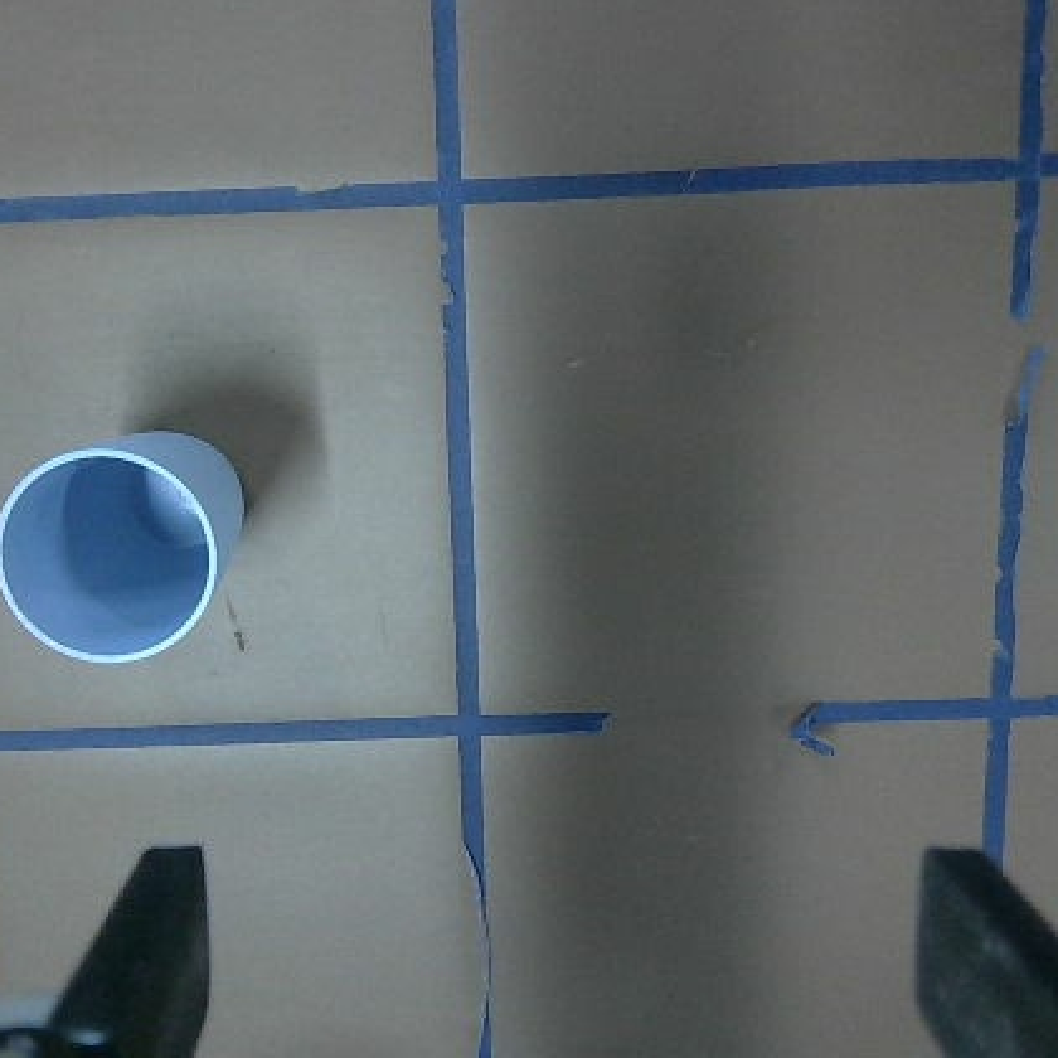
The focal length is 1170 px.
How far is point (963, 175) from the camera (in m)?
0.49
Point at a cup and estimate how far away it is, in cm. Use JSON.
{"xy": [117, 535], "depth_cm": 50.7}
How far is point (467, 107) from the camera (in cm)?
48.6
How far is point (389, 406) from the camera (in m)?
0.51
